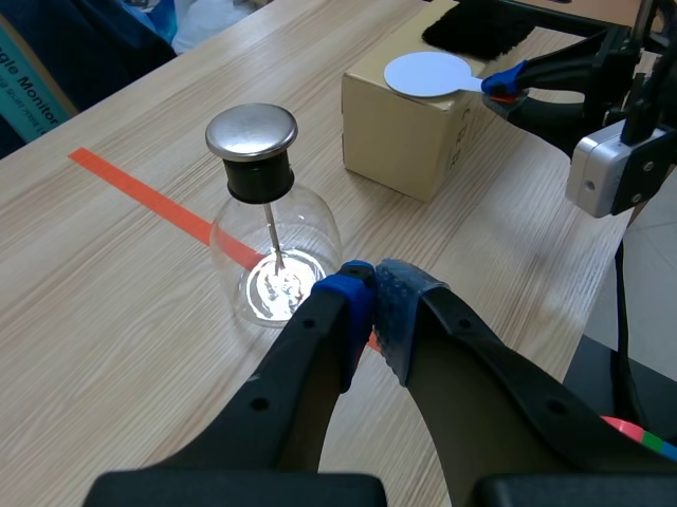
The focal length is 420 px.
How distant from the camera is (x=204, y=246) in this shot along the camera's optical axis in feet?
1.23

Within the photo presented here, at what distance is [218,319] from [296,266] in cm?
9.2

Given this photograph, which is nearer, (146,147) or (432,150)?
(432,150)

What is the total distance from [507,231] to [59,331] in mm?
384

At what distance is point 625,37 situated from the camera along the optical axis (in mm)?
242

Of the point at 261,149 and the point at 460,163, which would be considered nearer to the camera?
the point at 261,149

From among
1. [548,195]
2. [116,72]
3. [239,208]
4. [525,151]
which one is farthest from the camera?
[116,72]

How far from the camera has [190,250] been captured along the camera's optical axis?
0.37 meters

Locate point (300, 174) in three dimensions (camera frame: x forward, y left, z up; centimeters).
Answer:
(42.2, 4.1, 8.9)

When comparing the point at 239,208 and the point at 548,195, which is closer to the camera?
the point at 239,208

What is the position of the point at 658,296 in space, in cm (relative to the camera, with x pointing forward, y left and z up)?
(107.6, -82.8, -8.9)

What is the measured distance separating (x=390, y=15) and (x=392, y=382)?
22.07 inches

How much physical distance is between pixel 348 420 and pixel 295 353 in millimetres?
229

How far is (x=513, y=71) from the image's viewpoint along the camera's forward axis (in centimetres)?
28.9

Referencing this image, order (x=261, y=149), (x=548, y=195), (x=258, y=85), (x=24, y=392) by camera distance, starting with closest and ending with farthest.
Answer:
(x=261, y=149) < (x=24, y=392) < (x=548, y=195) < (x=258, y=85)

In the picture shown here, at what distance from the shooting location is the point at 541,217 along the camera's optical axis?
1.235 ft

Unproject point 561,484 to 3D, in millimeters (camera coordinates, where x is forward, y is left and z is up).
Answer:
(39, -21, -21)

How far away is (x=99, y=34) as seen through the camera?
54.9 cm

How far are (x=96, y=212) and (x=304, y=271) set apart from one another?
0.25 meters

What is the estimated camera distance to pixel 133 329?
328mm

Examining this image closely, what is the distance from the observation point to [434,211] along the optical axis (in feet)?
1.27

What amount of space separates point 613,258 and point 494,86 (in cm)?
17.7

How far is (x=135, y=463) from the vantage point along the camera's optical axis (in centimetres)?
27.0
